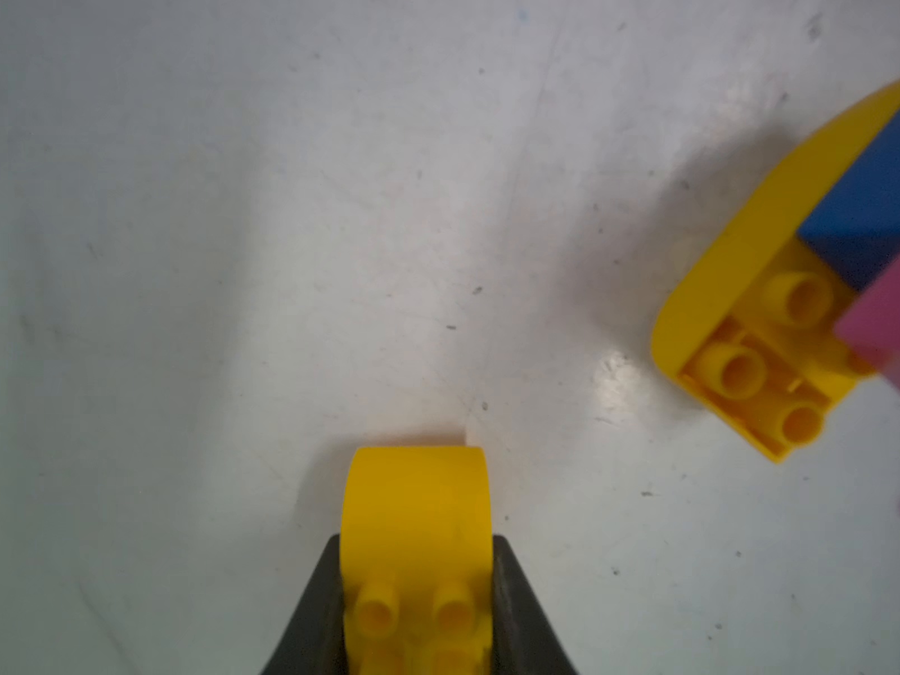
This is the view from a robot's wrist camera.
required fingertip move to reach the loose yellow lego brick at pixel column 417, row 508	left by 0.0 inches / up by 1.1 inches / back by 0.4 inches
